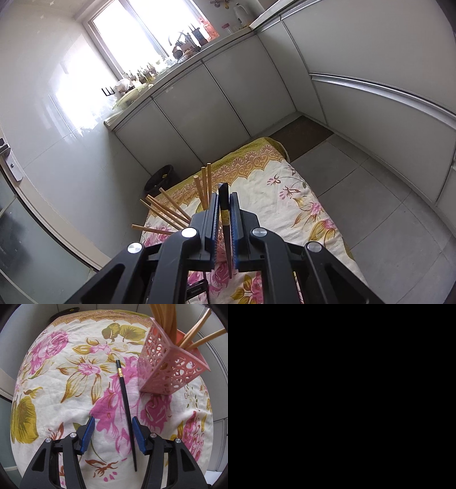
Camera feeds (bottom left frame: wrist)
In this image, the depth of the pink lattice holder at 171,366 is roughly 0.076 m.
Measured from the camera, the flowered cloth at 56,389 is 0.134 m away.
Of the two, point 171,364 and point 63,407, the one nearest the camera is point 171,364.
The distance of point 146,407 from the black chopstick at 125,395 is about 0.041 m.
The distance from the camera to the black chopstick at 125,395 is 0.139 m.
